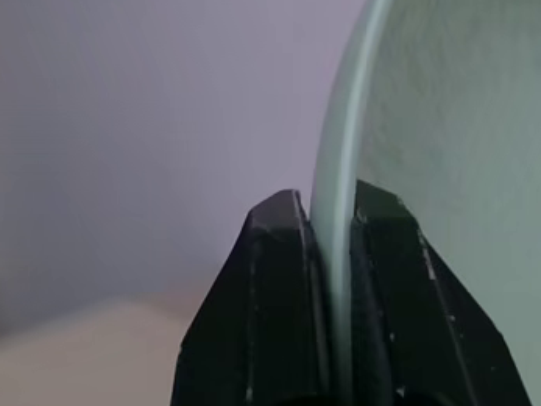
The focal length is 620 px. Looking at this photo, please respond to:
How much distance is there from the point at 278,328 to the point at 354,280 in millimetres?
13

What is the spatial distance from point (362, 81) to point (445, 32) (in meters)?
0.055

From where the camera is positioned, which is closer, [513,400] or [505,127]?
[513,400]

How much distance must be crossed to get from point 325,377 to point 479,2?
0.327ft

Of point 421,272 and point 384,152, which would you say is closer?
point 421,272

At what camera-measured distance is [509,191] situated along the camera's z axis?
0.141 meters

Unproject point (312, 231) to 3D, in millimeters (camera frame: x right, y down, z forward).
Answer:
(5, 4, 78)

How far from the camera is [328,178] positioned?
0.079m

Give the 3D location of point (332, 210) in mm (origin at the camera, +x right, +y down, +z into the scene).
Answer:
(8, 1, 76)

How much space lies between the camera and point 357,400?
0.225ft

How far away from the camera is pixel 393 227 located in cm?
7.4

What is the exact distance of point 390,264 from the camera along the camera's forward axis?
0.070 m

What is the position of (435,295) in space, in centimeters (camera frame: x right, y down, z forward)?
(1.8, 1.0, 6.7)

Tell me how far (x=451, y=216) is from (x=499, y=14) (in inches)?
1.89

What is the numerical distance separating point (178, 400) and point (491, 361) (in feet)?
0.105

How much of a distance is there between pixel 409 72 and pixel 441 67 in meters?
0.011

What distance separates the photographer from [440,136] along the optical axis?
127 mm

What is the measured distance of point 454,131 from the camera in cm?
13.0

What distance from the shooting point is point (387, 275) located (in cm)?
6.8

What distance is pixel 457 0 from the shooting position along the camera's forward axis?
12.7 centimetres
